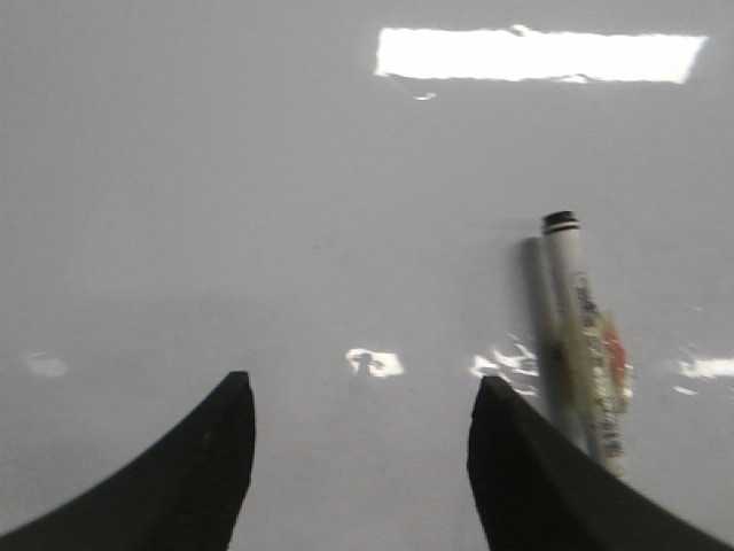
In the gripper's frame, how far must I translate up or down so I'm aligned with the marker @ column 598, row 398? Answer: down 7 cm
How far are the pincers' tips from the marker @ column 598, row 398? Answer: 15 cm
